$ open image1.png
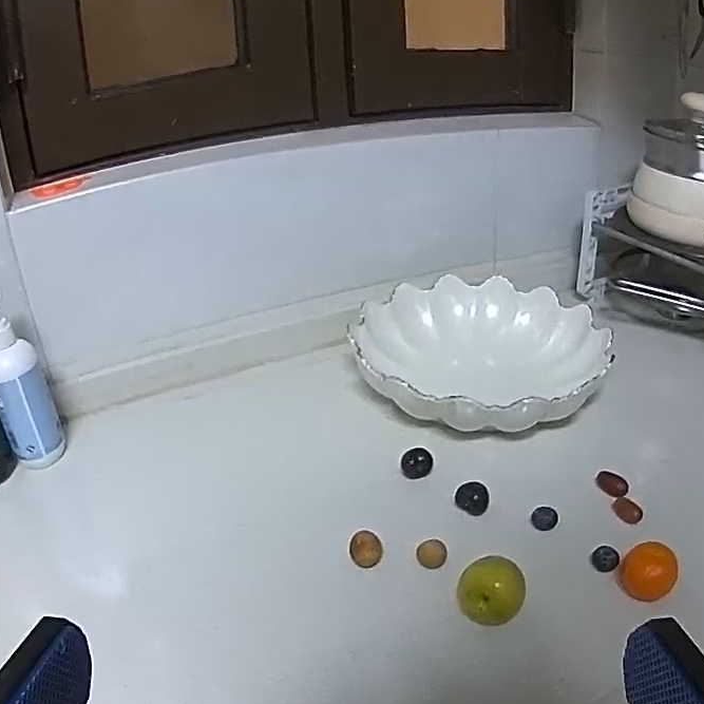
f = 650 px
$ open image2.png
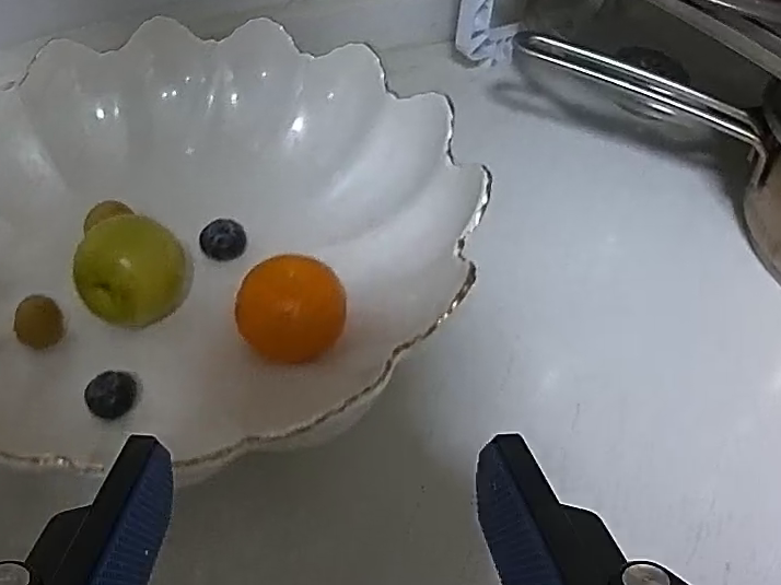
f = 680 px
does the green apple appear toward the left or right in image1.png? Right
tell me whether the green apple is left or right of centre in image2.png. Left
